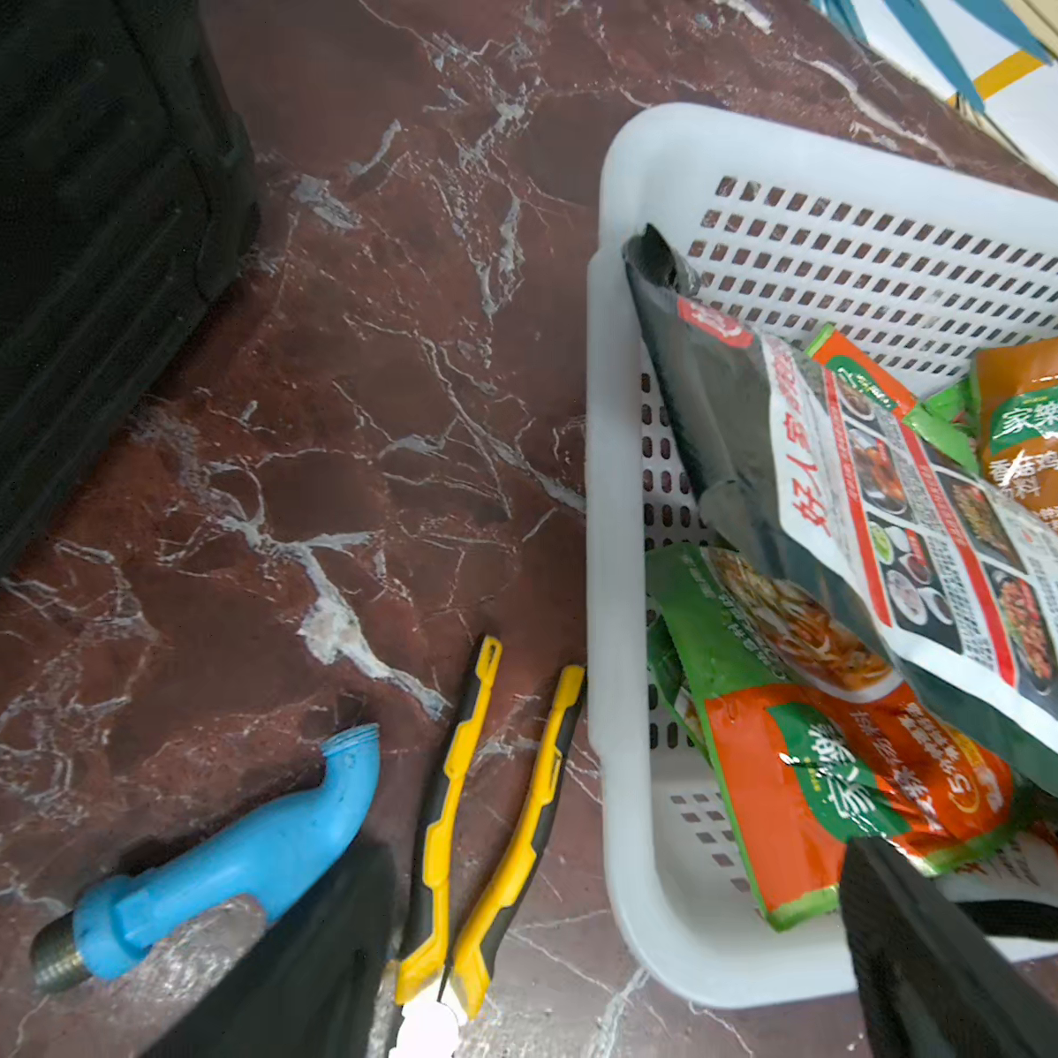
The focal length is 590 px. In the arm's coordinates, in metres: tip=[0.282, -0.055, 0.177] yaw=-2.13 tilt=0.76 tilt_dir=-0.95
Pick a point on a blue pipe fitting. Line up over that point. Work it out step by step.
Blue pipe fitting: pixel (248, 850)
Where the gripper would land: (481, 745)
Gap right in the picture ≈ -0.079 m
Gap up in the picture ≈ -0.027 m
Picture right, in the arm's axes = (cos(yaw), sin(yaw)) = (cos(-2.13), sin(-2.13)) = (-0.531, -0.848)
Picture up, in the arm's axes = (-sin(yaw), cos(yaw)) = (0.848, -0.531)
Move = gap right * picture right + gap up * picture up = -0.079 * (-0.531, -0.848) + (-0.027) * (0.848, -0.531) = (0.019, 0.081) m
New position = tip + move = (0.282, -0.055) + (0.019, 0.081) = (0.301, 0.026) m
Distance to move = sqrt(0.019^2 + 0.081^2) = 0.083 m
Lined up already (within 0.02 m)? 0.083 >= 0.02, so no
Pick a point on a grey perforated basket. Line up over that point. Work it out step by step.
Grey perforated basket: pixel (615, 456)
Where the gripper would land: (481, 745)
Gap right in the picture ≈ 0.022 m
Gap up in the picture ≈ 0.086 m
Picture right, in the arm's axes = (cos(yaw), sin(yaw)) = (cos(-2.13), sin(-2.13)) = (-0.531, -0.848)
Picture up, in the arm's axes = (-sin(yaw), cos(yaw)) = (0.848, -0.531)
Move = gap right * picture right + gap up * picture up = 0.022 * (-0.531, -0.848) + 0.086 * (0.848, -0.531) = (0.061, -0.064) m
New position = tip + move = (0.282, -0.055) + (0.061, -0.064) = (0.343, -0.119) m
Distance to move = sqrt(0.061^2 + (-0.064)^2) = 0.088 m
Lined up already (within 0.02 m)? 0.088 >= 0.02, so no
